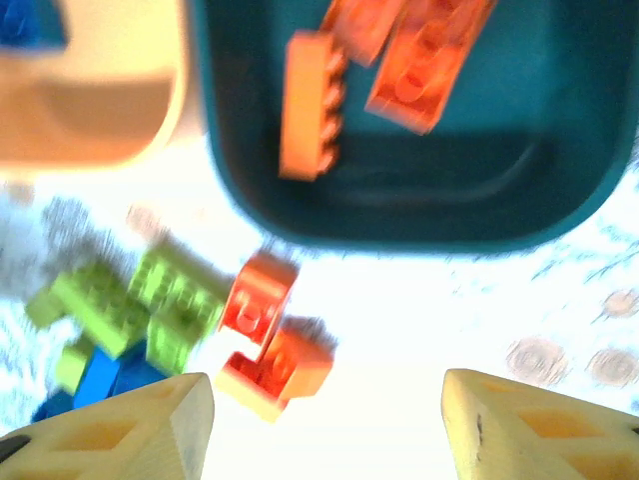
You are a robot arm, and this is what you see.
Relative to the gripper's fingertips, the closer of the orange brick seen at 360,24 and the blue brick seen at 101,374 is the orange brick.
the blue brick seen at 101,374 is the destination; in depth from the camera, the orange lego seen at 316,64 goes farther
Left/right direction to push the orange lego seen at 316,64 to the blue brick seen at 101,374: left.
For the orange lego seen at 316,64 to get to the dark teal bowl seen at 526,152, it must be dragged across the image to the right.
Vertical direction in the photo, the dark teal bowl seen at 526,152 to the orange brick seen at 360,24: up.
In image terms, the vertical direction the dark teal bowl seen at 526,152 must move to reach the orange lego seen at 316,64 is up.
